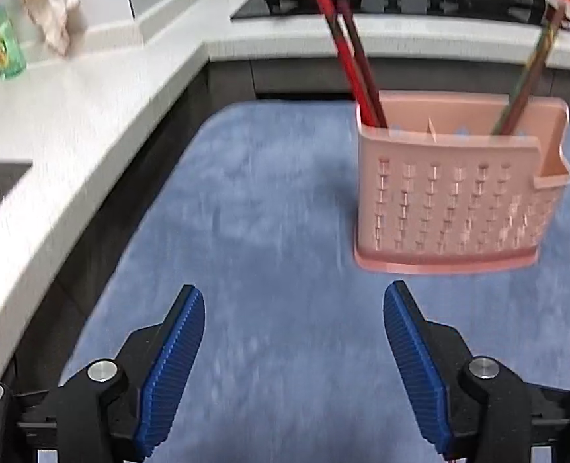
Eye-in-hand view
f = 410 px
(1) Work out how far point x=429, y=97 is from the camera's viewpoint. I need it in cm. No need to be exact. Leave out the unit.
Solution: 31
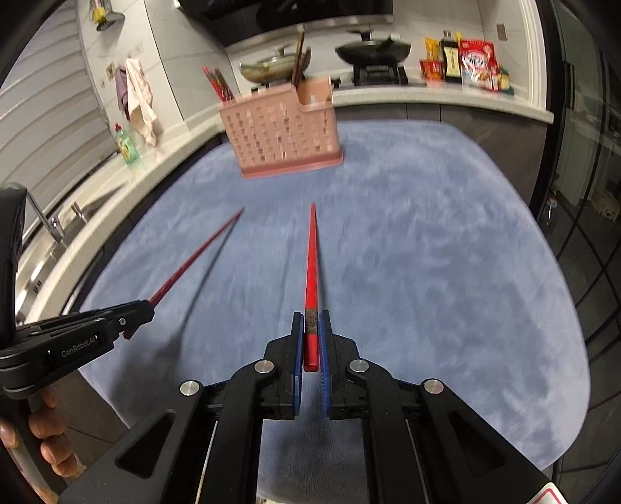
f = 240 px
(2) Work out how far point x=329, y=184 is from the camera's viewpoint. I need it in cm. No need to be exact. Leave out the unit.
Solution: 33
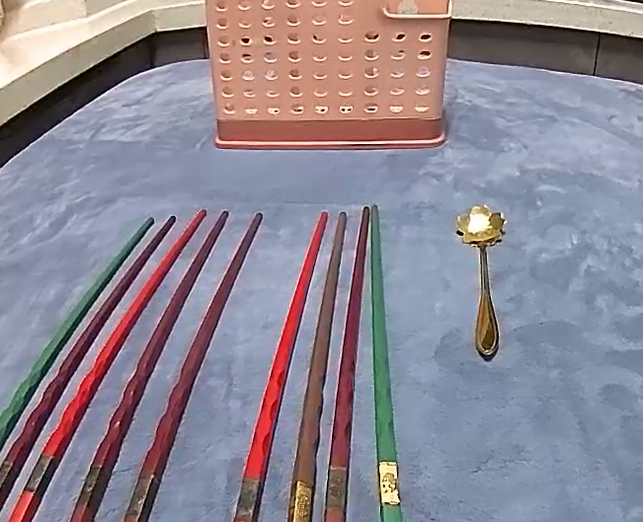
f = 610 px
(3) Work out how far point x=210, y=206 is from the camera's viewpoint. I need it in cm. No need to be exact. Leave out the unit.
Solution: 41
